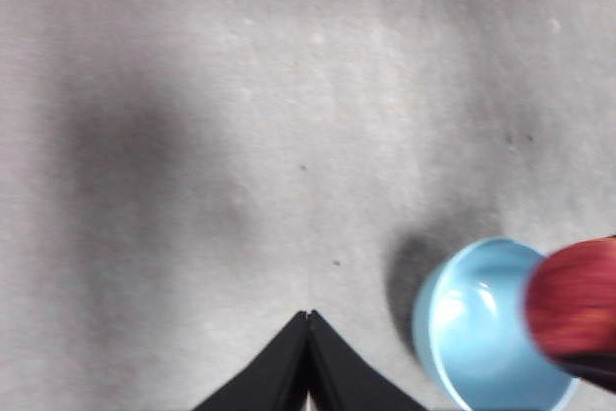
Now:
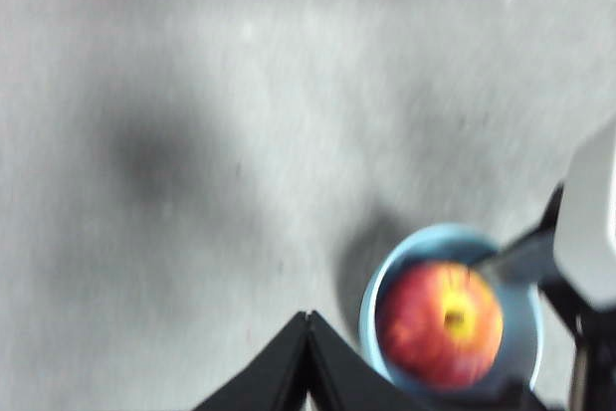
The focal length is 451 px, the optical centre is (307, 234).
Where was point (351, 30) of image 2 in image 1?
[412, 44]
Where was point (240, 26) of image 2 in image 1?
[311, 31]
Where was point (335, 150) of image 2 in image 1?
[392, 158]
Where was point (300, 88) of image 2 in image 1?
[362, 95]
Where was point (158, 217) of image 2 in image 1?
[228, 208]
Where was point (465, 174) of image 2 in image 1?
[508, 190]
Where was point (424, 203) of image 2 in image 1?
[470, 215]
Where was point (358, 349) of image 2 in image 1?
[404, 348]
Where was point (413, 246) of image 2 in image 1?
[470, 254]
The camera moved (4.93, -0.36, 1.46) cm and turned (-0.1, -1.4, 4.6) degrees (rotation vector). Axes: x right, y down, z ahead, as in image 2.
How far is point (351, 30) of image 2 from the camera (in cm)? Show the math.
Same point in image 1: (412, 44)
Lens distortion: small
With the camera's turn undone = (412, 44) rotated by (0.1, 1.4, -4.6) degrees = (408, 34)
Shift in x = 408 - 351 = 57 px
Pixels from centre = 408 - 307 = 101 px
Depth = (focal length * move right - pixels from centre * move ahead) / shift = (451 * 4.93 - 101 * 1.46) / 57 = (2223.43 - 147.46) / 57 = 2075.97 / 57 = 36.4 cm
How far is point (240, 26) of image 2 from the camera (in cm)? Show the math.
Same point in image 1: (311, 31)
Lens distortion: small
With the camera's turn undone = (311, 31) rotated by (0.1, 1.4, -4.6) degrees = (306, 30)
Shift in x = 306 - 240 = 66 px
Pixels from centre = 306 - 307 = -1 px
Depth = (focal length * move right - pixels from centre * move ahead) / shift = (451 * 4.93 - (-1) * 1.46) / 66 = (2223.43 - (-1.46)) / 66 = 2224.89 / 66 = 33.7 cm
